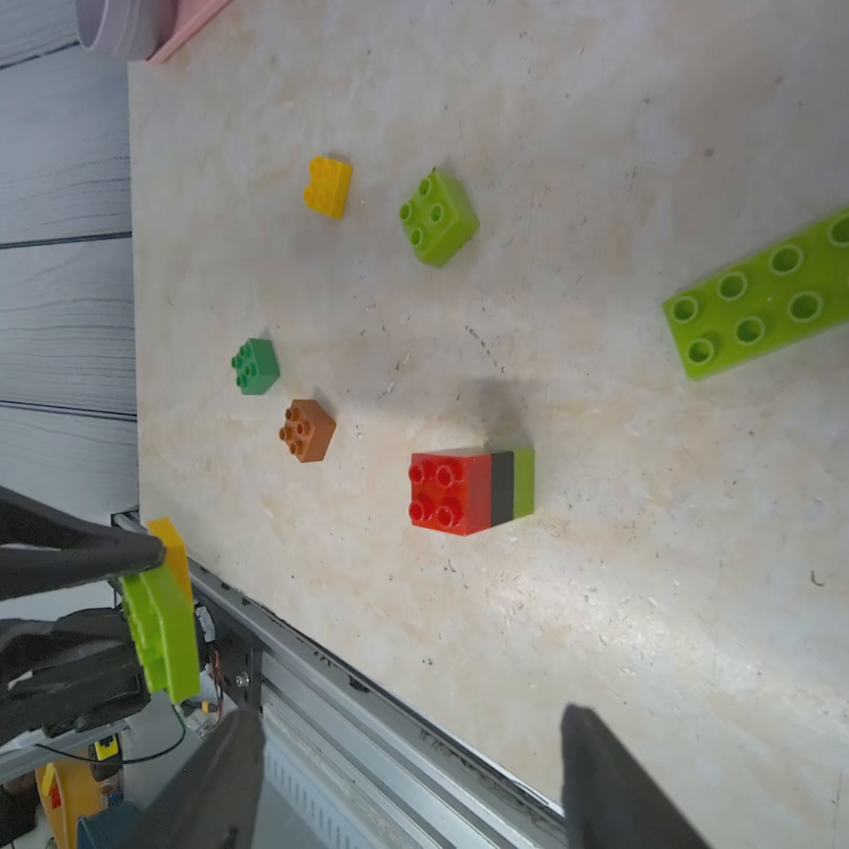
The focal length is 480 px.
The lime green long brick at (159, 612) lies roughly 97 mm from the fingertips.
In its own frame, the gripper should go toward the long studded lime brick at (829, 276) by 133 mm to the right and 63 mm up.
